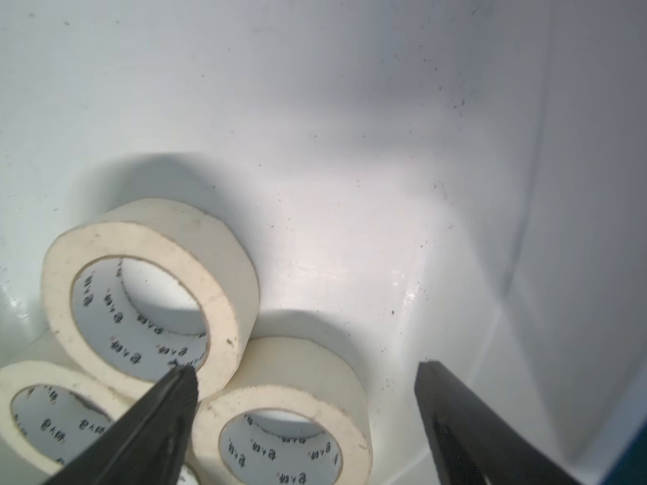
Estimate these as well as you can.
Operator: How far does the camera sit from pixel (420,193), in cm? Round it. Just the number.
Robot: 15
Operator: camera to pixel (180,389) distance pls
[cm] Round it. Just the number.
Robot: 8
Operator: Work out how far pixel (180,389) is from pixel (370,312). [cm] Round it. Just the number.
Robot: 12
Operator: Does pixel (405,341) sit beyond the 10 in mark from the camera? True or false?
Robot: False.
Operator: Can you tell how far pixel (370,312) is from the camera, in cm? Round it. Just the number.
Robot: 18
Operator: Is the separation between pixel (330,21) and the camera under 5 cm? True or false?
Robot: False.
